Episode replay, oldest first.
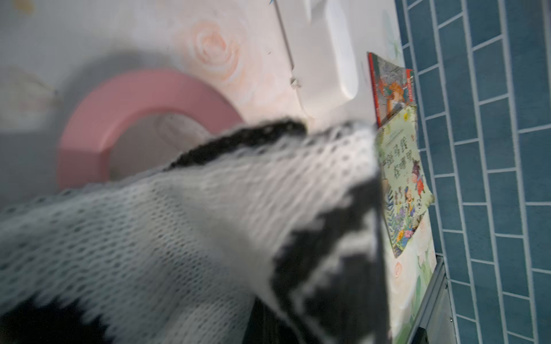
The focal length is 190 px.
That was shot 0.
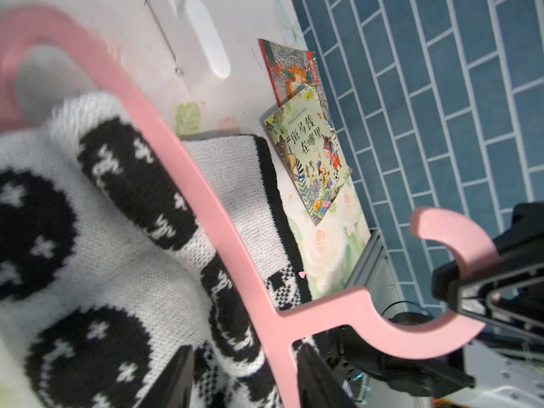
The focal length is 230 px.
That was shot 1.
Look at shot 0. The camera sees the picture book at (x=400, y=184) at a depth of 32 cm.
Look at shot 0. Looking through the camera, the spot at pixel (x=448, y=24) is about 37 cm away.
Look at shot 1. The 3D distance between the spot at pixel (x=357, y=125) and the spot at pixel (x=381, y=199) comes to 18 cm.
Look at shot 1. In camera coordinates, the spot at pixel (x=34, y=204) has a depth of 10 cm.
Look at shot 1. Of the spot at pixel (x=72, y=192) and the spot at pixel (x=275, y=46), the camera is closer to the spot at pixel (x=72, y=192).
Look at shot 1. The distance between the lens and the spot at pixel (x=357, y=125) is 57 cm.
